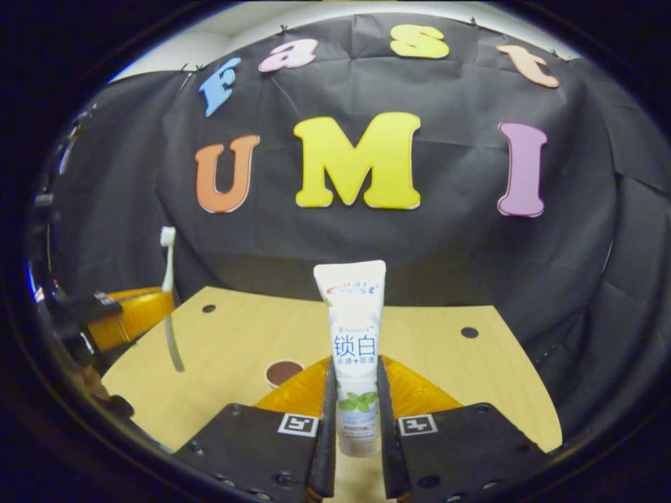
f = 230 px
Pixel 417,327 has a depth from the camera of 56.9 centimeters.
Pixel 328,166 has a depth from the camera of 61.5 centimeters.
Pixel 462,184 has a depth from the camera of 49.8 centimeters.
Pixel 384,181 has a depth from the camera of 57.4 centimeters.
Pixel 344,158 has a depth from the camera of 59.0 centimeters.
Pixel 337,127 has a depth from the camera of 56.3 centimeters.
